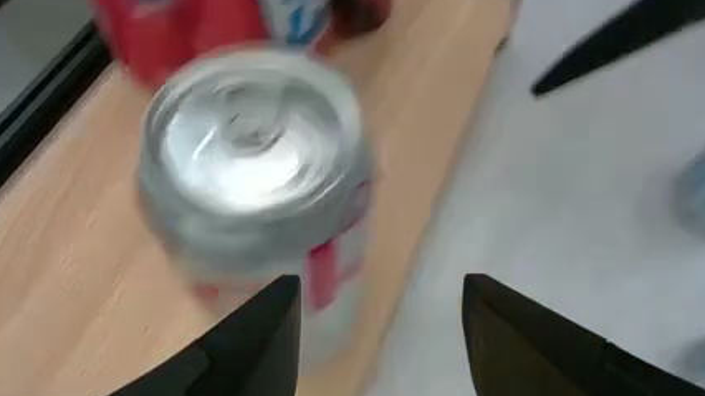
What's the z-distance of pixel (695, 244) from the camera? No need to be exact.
Pixel (695, 244) is at a depth of 305 mm.

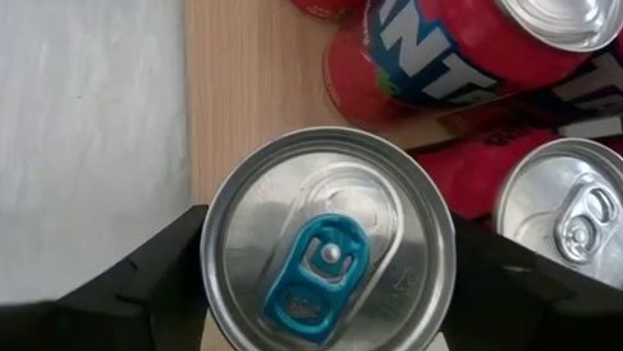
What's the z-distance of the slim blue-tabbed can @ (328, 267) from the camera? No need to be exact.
The slim blue-tabbed can @ (328, 267) is at a depth of 87 mm.

